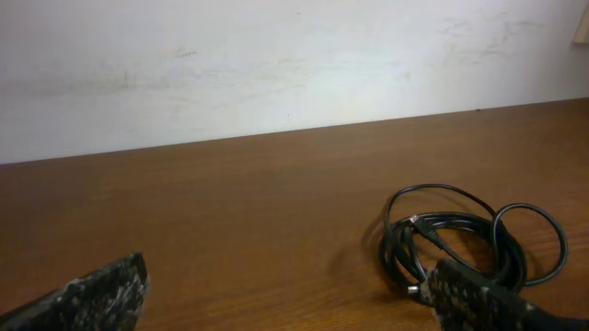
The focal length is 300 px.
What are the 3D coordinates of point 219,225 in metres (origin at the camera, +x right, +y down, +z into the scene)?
(-0.097, 0.076, 0.385)

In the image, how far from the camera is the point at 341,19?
0.564 meters

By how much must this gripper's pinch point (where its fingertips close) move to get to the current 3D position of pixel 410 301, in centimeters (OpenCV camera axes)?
(11.0, 9.3, 18.4)

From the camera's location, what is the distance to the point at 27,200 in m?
0.449

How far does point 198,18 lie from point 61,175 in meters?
0.362

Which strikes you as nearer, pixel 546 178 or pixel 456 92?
pixel 546 178

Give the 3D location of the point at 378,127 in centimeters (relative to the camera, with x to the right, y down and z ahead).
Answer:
(18.2, -8.5, 65.1)

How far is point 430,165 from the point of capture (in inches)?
19.81

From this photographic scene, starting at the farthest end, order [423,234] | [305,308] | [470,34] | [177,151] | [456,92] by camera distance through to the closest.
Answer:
[456,92], [470,34], [177,151], [423,234], [305,308]

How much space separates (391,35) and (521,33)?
313mm

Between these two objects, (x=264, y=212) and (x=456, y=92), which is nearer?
(x=264, y=212)

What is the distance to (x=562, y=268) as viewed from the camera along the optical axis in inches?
12.07

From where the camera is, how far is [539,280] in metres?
0.288

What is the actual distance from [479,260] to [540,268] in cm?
5.8

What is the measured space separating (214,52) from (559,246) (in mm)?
577

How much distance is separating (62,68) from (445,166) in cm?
67.4

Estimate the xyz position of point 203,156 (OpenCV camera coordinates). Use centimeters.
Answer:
(-17.1, -1.8, 55.9)

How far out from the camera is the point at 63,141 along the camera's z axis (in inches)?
22.32

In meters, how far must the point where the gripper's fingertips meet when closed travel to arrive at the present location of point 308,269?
0.235

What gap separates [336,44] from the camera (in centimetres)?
58.4

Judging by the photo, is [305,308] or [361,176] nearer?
[305,308]

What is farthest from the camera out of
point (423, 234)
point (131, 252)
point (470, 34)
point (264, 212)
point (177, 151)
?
point (470, 34)

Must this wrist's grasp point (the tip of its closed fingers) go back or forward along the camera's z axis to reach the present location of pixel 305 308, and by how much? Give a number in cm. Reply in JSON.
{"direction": "forward", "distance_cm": 18.2}

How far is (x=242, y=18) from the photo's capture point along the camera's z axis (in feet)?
1.736

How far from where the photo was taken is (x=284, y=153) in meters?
0.559

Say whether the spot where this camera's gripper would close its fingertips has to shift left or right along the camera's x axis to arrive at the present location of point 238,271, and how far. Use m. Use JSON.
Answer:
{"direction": "left", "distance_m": 0.059}

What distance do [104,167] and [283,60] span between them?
385 millimetres
